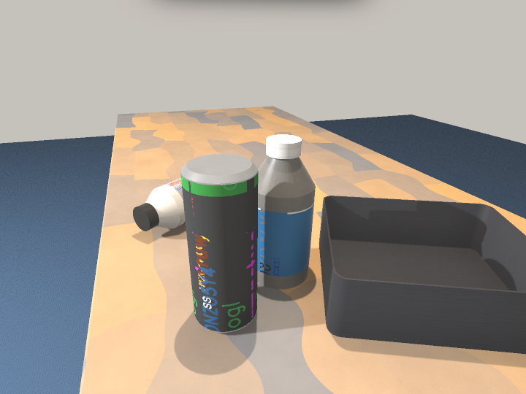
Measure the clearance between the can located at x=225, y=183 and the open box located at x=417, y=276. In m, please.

0.058 m

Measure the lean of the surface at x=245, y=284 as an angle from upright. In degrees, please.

0°

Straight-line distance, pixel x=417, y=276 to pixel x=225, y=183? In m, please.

0.232 m

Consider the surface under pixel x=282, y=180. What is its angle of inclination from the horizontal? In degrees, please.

58°

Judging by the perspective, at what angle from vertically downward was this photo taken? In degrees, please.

65°

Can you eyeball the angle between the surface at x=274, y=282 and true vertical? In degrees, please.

0°

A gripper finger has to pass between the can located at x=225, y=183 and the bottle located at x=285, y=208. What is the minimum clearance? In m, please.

0.019 m

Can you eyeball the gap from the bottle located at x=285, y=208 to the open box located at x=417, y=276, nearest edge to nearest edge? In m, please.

0.013 m

